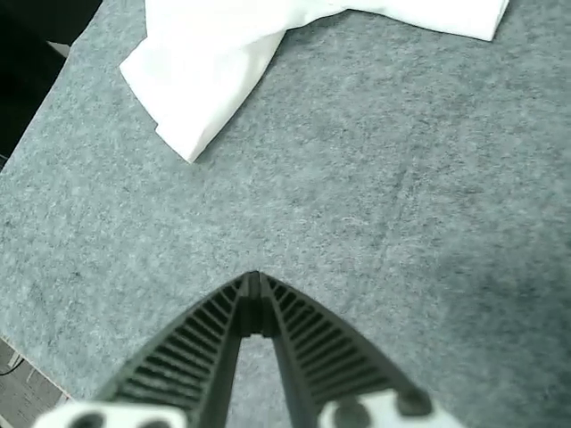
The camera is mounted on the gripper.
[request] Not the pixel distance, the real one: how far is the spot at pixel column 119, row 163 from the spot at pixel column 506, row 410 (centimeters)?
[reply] 33.5
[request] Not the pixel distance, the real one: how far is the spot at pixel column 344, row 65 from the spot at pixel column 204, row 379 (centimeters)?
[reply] 28.0
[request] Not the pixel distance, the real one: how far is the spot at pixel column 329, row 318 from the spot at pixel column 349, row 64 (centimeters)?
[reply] 25.5
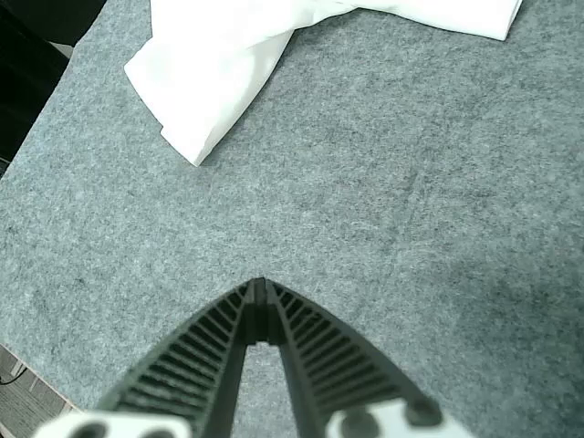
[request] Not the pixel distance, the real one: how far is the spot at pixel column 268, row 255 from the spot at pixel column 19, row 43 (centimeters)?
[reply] 95.1
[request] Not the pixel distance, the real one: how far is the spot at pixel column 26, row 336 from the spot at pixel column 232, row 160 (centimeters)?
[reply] 22.1
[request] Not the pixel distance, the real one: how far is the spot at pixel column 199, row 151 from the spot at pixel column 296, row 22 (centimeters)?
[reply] 12.0
